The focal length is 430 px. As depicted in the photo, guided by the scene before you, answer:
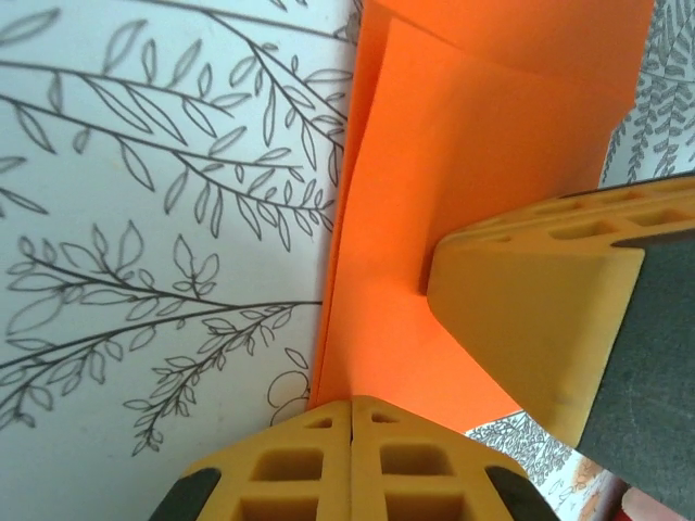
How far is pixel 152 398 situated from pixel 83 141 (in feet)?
0.13

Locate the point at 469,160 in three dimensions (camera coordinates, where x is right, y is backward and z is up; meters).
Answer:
(0.027, -0.092, 0.022)

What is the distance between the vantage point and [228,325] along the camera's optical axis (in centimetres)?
7.2

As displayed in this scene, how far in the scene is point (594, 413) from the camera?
0.07 m

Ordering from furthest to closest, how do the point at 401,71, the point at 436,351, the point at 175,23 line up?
the point at 436,351
the point at 401,71
the point at 175,23

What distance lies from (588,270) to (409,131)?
3.9 centimetres

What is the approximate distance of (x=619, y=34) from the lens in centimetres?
11.3

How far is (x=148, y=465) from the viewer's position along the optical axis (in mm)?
71

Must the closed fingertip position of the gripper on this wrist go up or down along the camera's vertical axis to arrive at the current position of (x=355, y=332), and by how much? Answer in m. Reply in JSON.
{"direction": "up", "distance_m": 0.020}

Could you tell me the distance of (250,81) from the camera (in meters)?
0.06

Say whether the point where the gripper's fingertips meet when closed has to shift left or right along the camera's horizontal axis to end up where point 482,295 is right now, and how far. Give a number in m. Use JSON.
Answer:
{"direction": "right", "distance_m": 0.025}

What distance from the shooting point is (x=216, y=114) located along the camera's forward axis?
2.44 inches

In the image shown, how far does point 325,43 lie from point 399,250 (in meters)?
0.04

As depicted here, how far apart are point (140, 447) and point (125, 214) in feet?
0.13

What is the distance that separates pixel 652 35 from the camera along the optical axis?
4.92 inches

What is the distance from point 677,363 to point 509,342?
2.4 cm

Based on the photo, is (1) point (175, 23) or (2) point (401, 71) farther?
(2) point (401, 71)

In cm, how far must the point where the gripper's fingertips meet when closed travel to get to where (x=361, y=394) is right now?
0.6

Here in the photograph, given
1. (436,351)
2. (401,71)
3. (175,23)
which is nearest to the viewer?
(175,23)

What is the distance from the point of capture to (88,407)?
6.3 centimetres

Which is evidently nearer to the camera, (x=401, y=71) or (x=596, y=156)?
(x=401, y=71)

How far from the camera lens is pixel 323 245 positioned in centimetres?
7.9

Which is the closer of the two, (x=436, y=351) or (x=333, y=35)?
(x=333, y=35)

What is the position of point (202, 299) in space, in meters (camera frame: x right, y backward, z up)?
(-0.022, -0.068, -0.006)

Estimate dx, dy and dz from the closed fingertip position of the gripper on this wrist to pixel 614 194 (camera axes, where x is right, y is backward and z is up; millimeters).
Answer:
(60, -3, 50)

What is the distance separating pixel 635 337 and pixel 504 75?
0.06m

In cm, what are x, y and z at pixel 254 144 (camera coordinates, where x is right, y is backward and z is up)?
(-1.4, -6.6, 1.8)
